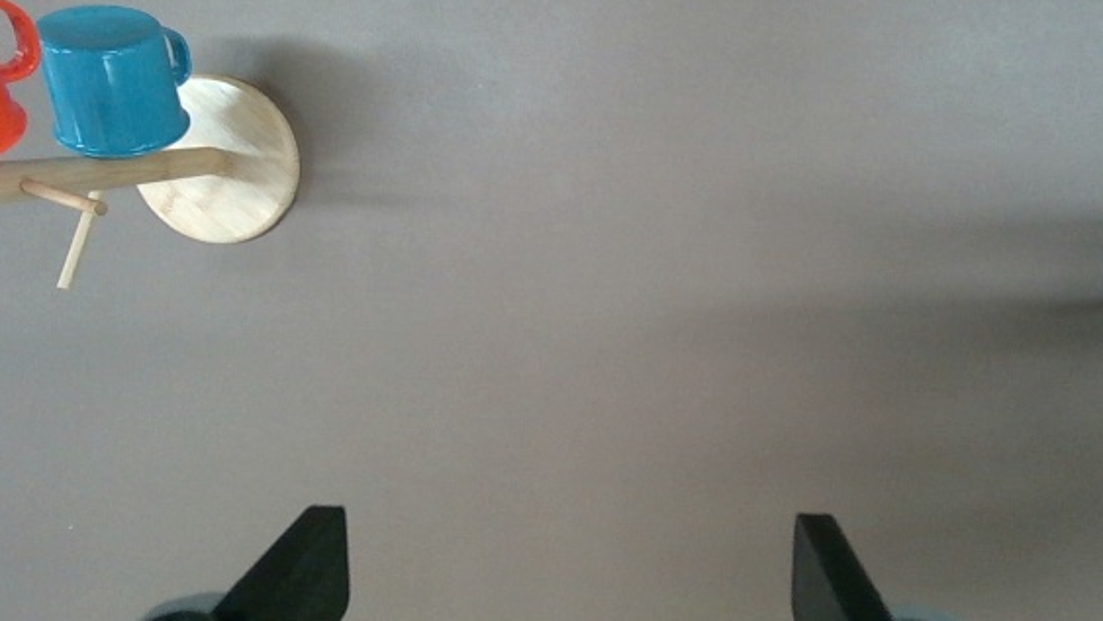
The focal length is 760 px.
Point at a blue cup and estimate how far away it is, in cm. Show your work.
Location: (114, 65)
Opposite edges: (110, 7), (125, 155)
Size in the image = √((125 - 110)² + (155 - 7)²) = 149 px
Physical size ≈ 8.9 cm
Depth = focal length × physical size / size in the image = 760 × 8.9 / 149 = 45.4 cm
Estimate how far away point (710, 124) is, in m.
0.585
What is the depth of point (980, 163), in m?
0.587
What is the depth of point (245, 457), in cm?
65.0
